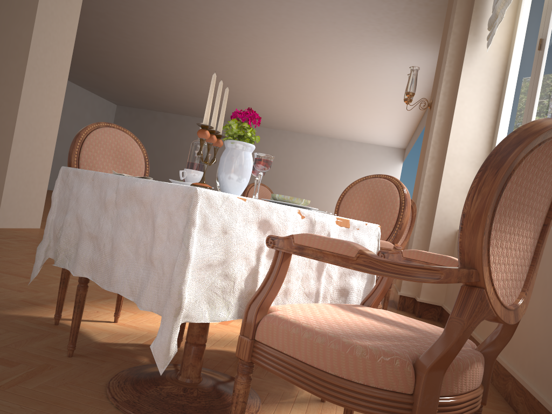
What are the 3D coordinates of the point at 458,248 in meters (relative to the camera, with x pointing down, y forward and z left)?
(0.07, 0.87, -0.33)

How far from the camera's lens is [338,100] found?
1305 cm

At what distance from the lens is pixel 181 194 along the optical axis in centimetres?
110

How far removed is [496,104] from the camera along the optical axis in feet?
13.2

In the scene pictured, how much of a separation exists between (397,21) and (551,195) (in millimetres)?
7299

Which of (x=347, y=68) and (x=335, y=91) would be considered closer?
(x=347, y=68)

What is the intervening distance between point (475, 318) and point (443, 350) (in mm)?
81

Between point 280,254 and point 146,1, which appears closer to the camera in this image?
point 280,254

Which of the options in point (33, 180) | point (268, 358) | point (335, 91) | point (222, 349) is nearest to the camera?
point (268, 358)

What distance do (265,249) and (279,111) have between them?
1497cm

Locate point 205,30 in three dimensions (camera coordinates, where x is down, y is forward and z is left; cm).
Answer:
(-365, 959, 141)

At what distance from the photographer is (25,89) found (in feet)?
15.8

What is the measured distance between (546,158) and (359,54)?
29.4 ft

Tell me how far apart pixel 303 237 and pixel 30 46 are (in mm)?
4851

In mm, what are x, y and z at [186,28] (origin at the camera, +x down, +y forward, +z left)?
(-3719, 9636, 1798)

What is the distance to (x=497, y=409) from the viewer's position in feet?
6.70

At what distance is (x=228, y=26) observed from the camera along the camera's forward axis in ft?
29.9

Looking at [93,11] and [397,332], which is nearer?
[397,332]

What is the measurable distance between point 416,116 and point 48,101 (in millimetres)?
10291

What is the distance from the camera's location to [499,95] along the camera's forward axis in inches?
159

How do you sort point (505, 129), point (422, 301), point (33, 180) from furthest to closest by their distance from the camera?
point (33, 180), point (422, 301), point (505, 129)

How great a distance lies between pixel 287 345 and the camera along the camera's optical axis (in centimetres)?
102

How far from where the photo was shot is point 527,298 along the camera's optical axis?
3.39 ft
